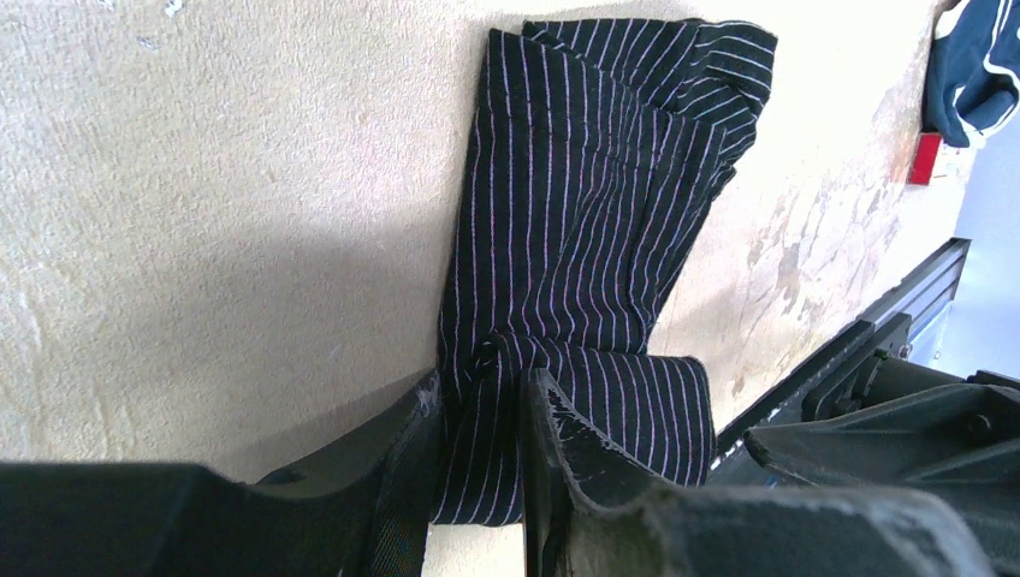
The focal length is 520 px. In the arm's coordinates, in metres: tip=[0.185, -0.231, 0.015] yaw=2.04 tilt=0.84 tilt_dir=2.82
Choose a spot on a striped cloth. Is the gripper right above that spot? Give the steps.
Striped cloth: at (621, 101)
Spot straight below the gripper: (490, 380)
Error right in the image ≈ 0.046 m
Error up in the image ≈ 0.078 m
Image right, in the arm's axes = (cos(yaw), sin(yaw)) = (cos(2.04), sin(2.04)) = (-0.452, 0.892)
Image up, in the arm's axes = (-sin(yaw), cos(yaw)) = (-0.892, -0.452)
Move = error right · image right + error up · image up = 0.046 · (-0.452, 0.892) + 0.078 · (-0.892, -0.452) = (-0.090, 0.006) m
New position = tip + move = (0.185, -0.231) + (-0.090, 0.006) = (0.095, -0.225) m
Distance to move = √((-0.090)² + 0.006²) = 0.090 m
Lined up (within 0.02 m)? 0.090 ≥ 0.02, so no
